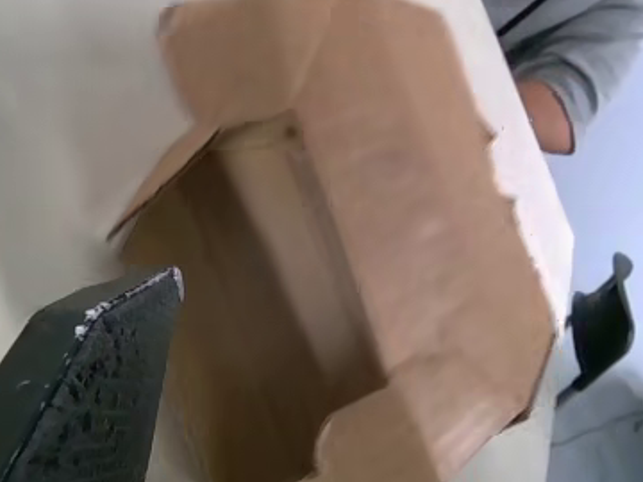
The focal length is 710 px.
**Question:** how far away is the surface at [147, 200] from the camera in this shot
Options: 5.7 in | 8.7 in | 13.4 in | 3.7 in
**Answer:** 5.7 in

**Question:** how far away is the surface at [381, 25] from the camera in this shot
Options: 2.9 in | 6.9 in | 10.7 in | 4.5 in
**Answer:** 6.9 in

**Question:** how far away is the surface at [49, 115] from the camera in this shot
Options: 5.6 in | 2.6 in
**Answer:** 5.6 in

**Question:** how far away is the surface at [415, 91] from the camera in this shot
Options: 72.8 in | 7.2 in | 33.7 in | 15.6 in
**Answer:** 7.2 in

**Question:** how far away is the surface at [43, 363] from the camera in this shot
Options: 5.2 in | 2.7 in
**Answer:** 2.7 in

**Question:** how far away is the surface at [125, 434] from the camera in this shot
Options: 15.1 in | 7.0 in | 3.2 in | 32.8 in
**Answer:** 3.2 in

